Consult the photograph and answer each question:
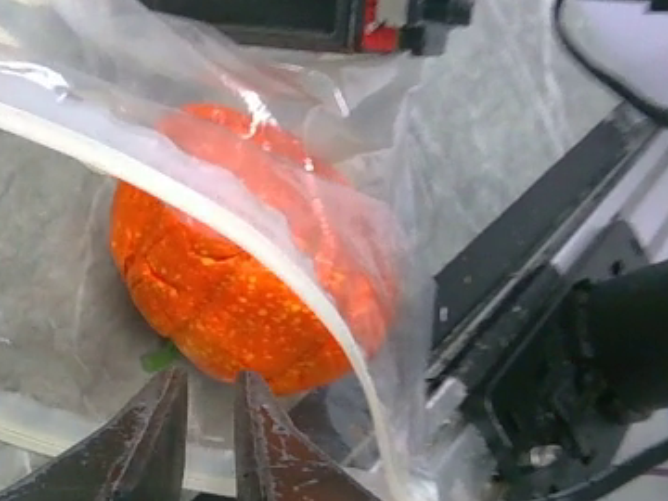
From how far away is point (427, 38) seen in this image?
7.24 inches

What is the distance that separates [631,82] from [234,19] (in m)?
0.449

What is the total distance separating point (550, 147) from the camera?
42.4cm

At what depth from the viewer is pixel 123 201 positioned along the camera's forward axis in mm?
183

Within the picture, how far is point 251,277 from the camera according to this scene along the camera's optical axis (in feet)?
0.554

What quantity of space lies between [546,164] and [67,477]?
0.364m

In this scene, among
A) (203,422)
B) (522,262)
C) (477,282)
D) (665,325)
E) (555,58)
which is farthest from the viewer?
(555,58)

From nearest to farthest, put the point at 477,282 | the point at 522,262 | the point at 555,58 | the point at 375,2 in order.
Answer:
the point at 375,2 → the point at 477,282 → the point at 522,262 → the point at 555,58

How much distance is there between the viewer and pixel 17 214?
18.7 cm

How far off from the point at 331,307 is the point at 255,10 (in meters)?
0.096

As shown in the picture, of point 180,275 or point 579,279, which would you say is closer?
point 180,275

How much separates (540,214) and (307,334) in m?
0.245

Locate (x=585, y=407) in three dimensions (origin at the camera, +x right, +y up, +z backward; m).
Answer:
(0.108, -0.069, -0.327)

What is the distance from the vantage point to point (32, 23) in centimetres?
21.4

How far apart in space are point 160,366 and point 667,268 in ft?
0.730

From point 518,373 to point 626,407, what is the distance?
2.37 inches

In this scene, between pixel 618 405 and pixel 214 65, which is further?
pixel 618 405

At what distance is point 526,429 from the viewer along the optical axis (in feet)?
0.962

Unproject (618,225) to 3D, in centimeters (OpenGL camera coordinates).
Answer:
(15.2, 1.3, -41.7)

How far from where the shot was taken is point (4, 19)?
208 millimetres

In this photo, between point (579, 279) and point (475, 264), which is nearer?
point (475, 264)

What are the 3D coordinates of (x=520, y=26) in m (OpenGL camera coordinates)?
(0.108, 0.131, -0.453)

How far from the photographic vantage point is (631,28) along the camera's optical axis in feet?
1.881
